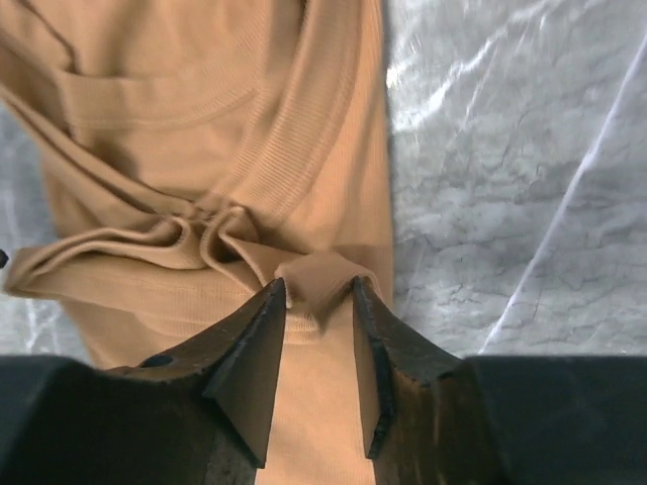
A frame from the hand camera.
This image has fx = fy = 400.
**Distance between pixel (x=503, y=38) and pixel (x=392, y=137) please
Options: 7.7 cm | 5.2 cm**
5.2 cm

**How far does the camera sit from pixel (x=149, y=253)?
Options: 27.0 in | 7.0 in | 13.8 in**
7.0 in

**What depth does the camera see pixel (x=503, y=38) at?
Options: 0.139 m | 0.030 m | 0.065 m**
0.139 m

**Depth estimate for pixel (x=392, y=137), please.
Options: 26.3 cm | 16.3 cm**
16.3 cm

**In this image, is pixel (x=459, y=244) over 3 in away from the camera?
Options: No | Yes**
Yes

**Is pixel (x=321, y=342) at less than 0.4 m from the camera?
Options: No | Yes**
Yes

